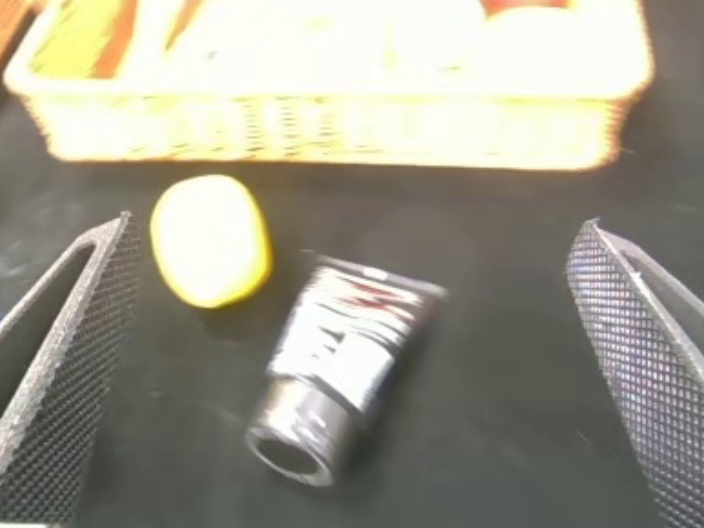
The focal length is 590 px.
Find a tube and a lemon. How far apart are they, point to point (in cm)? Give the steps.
Tube: at (361, 310), depth ~ 31.9 cm
Lemon: at (208, 228), depth ~ 32.6 cm
Gap across the image ~ 9.5 cm
Depth gap = 32.6 - 31.9 = 0.7 cm
Distance = sqrt(gap across the image**2 + depth gap**2) = sqrt(9.5**2 + 0.7**2) = 9.5 cm
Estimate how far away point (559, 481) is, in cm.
28.0
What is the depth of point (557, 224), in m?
0.360
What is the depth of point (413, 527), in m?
0.277
